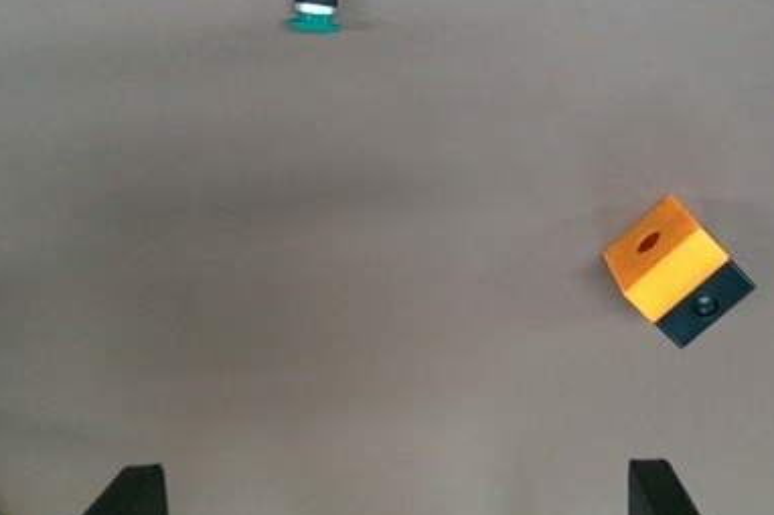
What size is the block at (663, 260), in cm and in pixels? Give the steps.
Physical size ≈ 9.1 cm
Endpoints: (634, 227), (716, 320)
Apparent size = √((716 − 634)² + (320 − 227)²) = 124 px
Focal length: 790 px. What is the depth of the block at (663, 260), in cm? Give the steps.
Depth = focal length × physical size ÷ apparent size = 790 × 9.1 ÷ 124 = 58.0 cm
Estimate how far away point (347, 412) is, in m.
0.667
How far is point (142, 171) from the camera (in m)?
0.598
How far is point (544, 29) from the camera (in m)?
0.570
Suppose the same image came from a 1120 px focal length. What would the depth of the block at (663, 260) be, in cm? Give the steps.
Depth = focal length × physical size ÷ apparent size = 1120 × 9.1 ÷ 124 = 82.2 cm
